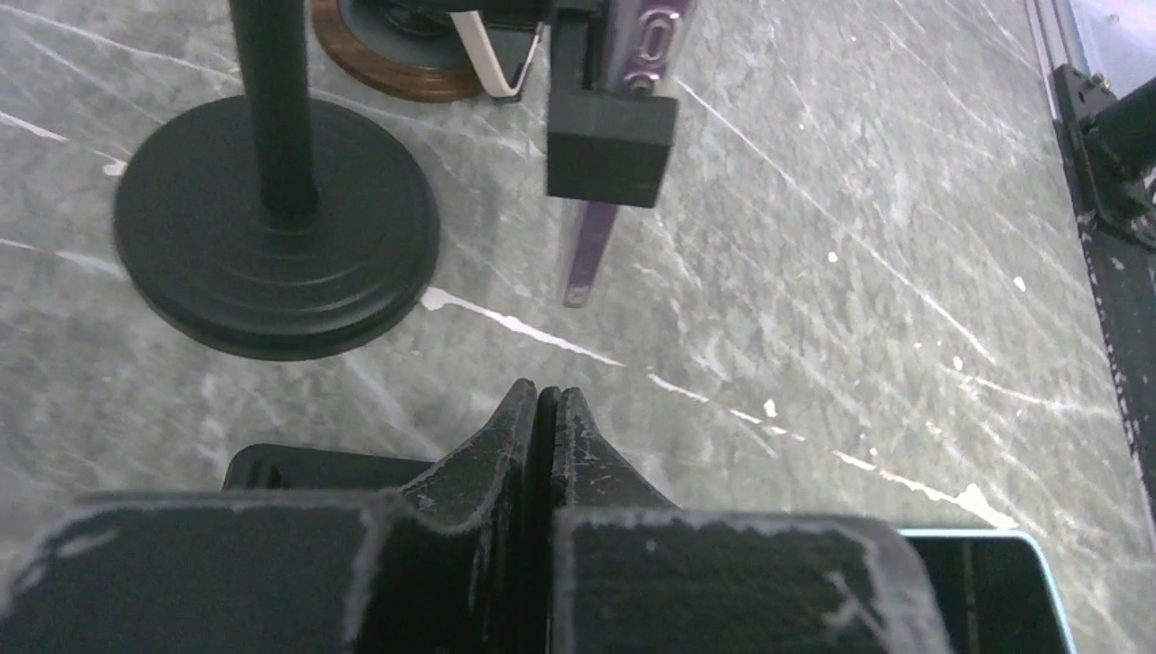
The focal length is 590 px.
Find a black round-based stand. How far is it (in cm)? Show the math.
Position in the image: (274, 235)
Edges: (192, 110), (362, 342)
Span in pixels = √((362 − 192)² + (342 − 110)²) = 288 px
True span ≈ 10.9 cm
Distance from the camera = focal length × true span ÷ span in pixels = 590 × 10.9 ÷ 288 = 22.3 cm
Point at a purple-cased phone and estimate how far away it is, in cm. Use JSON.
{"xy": [652, 53], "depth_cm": 9.6}
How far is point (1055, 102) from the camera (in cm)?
52.6
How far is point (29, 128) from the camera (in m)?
0.212
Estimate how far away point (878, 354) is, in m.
0.316
